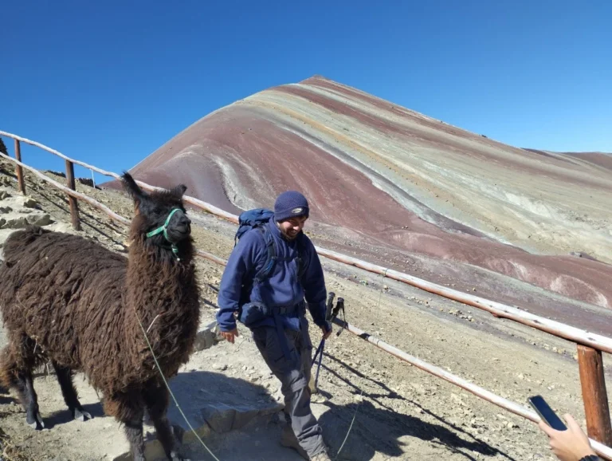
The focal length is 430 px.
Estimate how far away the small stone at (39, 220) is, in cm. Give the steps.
Edge pixels: (27, 221), (51, 219)
True size ~ 35.9 cm
Size in pixels = sqrt((51 - 27)**2 + (221 - 219)**2) = 24 px
Distance = focal length * true size / size in pixels = 430 * 35.9 / 24 = 643.2 cm
